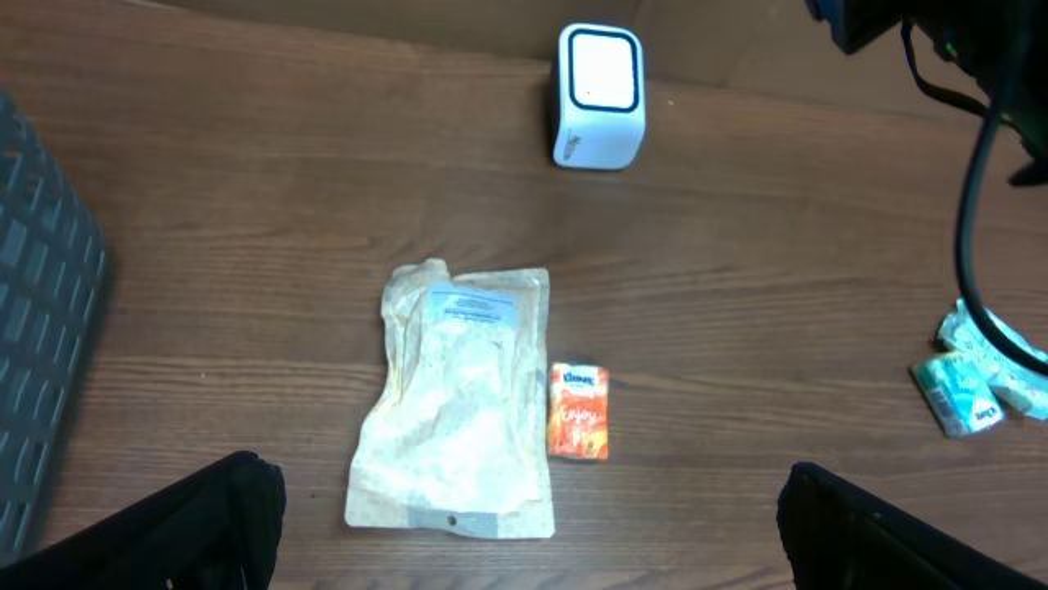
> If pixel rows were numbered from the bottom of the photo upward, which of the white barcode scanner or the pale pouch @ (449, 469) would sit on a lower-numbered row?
the pale pouch
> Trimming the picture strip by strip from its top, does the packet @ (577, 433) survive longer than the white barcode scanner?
yes
